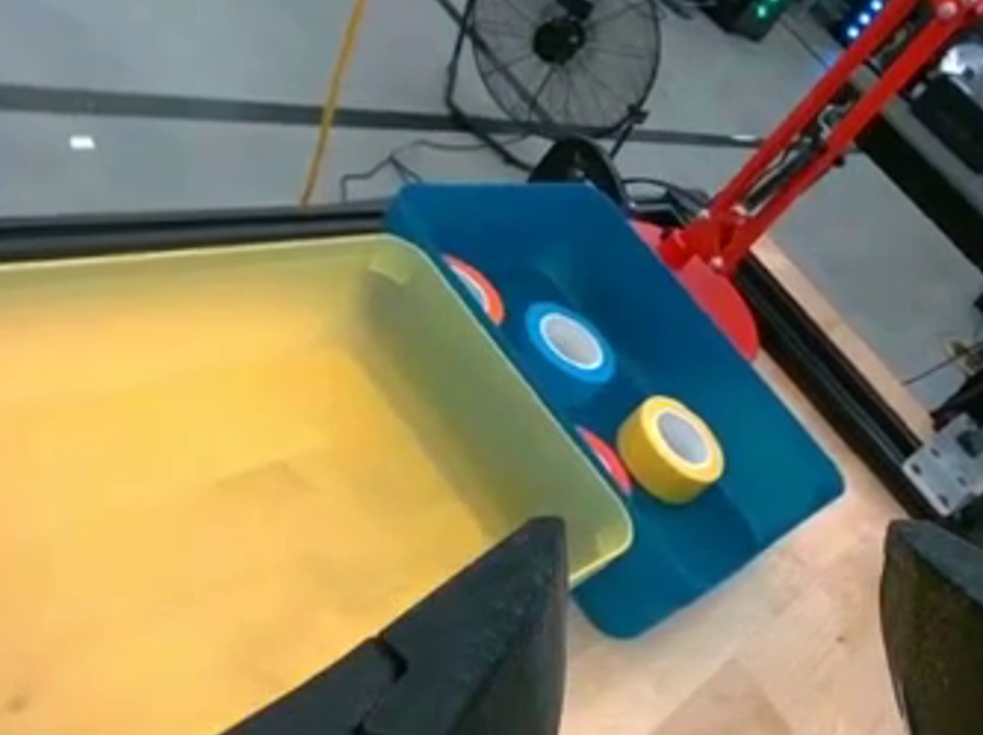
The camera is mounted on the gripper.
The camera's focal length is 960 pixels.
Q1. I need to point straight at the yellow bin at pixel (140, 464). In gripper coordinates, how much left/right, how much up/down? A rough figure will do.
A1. The sideways and vertical offset from the gripper's axis to the yellow bin at pixel (140, 464) is 0.20 m left and 0.10 m down.

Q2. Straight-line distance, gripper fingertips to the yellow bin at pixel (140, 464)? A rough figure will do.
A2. 0.33 m.

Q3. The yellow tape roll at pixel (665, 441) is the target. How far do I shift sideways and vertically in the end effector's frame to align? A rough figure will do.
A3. Move the gripper 0.01 m right and 0.16 m down.

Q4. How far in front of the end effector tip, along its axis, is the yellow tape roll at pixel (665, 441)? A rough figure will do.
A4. Looks like 0.41 m.

